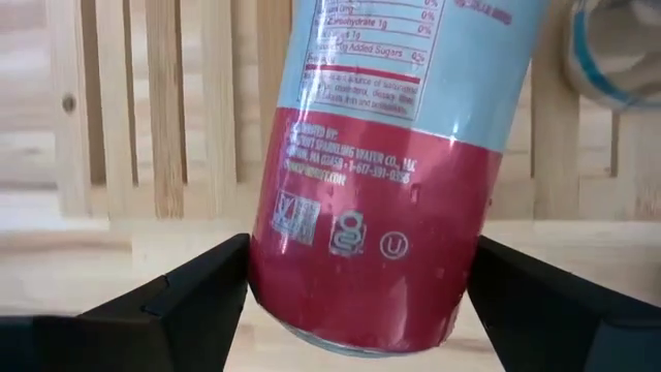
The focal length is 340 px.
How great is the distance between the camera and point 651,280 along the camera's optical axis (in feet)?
0.84

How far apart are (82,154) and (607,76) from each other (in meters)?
0.22

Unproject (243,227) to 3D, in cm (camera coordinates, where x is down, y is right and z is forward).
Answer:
(3.9, -8.2, 32.6)

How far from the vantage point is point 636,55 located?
102 millimetres

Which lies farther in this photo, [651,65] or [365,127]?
[651,65]

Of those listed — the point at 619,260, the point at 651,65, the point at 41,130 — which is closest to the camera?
the point at 651,65

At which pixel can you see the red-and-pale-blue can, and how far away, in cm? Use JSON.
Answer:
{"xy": [387, 177], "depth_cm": 7.5}

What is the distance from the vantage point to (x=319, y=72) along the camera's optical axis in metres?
0.08

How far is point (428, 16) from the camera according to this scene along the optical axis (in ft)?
0.23

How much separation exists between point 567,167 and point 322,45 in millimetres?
98

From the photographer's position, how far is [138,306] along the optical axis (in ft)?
0.20

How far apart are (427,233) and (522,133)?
7.0 centimetres

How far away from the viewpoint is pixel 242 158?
0.468ft

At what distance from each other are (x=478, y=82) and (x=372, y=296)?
0.177 feet

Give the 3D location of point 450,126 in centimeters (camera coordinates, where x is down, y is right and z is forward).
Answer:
(-1.4, 2.8, 7.4)

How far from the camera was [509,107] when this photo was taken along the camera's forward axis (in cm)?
8.1

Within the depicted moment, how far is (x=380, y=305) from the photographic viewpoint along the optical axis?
0.254 ft

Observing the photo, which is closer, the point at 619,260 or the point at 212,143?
the point at 212,143
